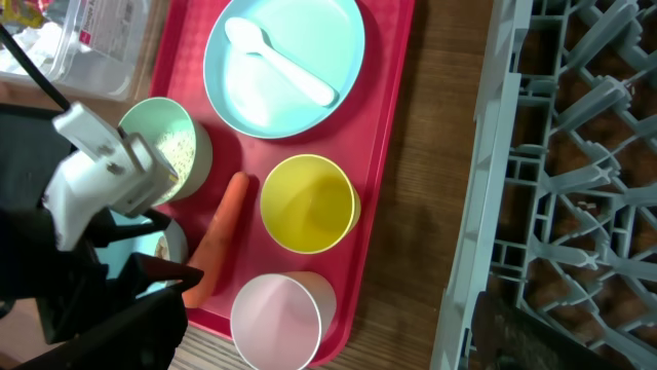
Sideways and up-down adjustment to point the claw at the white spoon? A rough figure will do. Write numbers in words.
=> five centimetres to the left; four centimetres up
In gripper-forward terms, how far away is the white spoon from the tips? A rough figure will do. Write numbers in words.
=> thirty centimetres
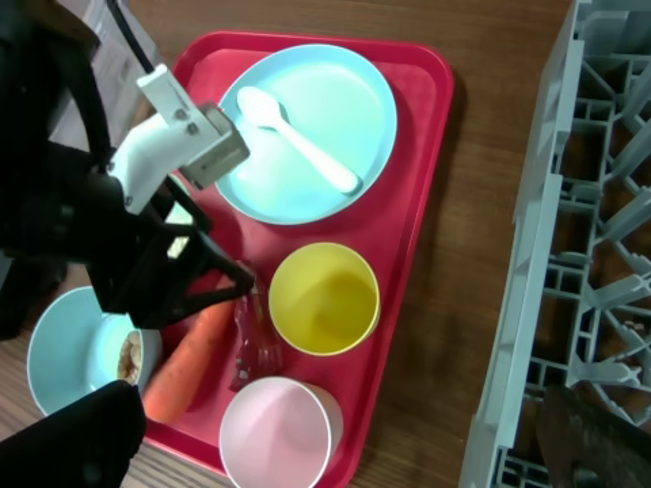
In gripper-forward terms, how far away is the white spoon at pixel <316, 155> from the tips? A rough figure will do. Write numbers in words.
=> thirty-three centimetres
